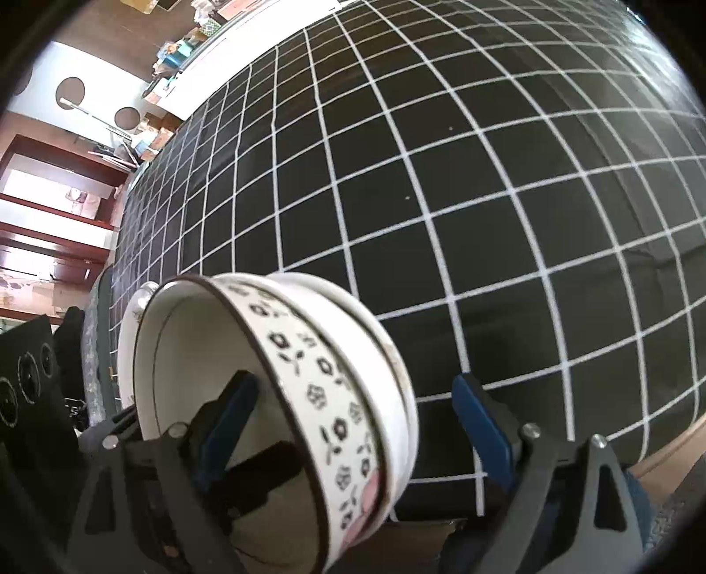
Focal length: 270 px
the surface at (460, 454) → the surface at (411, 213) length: 14 centimetres
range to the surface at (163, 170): 38 centimetres
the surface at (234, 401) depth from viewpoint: 9 centimetres
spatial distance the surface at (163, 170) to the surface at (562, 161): 59 centimetres
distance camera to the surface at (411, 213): 16 centimetres
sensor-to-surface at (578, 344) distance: 10 centimetres
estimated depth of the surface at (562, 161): 11 centimetres
